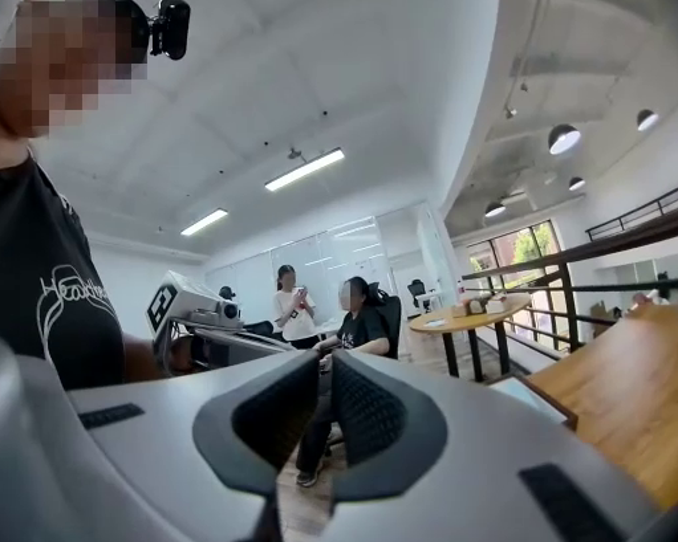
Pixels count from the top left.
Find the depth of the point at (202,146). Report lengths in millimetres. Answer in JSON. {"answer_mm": 2491}
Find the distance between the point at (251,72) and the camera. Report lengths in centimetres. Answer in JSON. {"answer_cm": 164.6}
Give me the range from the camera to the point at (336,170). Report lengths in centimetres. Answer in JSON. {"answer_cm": 371.6}
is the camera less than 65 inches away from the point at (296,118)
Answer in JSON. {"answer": false}
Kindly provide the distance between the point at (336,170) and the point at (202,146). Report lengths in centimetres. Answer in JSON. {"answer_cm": 252.6}
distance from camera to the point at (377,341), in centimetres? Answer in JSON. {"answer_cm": 120.0}
